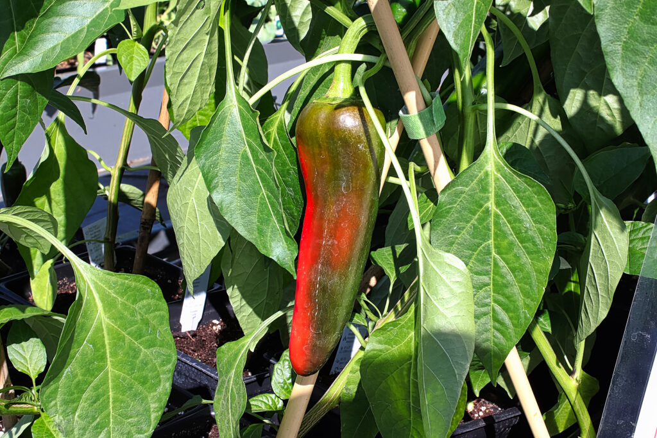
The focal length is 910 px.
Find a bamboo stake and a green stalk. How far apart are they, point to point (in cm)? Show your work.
Bamboo stake: pixel (151, 199), depth ≈ 76.7 cm
Green stalk: pixel (127, 145), depth ≈ 74.2 cm
Offset in the image plane ≈ 4.6 cm
Depth offset = 76.7 − 74.2 = 2.5 cm
Straight-line distance = √(offset in the image plane² + depth offset²) = √(4.6² + 2.5²) = 5.2 cm
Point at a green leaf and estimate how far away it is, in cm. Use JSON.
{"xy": [498, 247], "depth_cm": 44.4}
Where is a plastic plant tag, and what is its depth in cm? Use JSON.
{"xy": [194, 303], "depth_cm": 80.0}
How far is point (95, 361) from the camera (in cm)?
48.3
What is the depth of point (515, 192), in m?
0.447
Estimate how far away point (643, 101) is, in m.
0.386
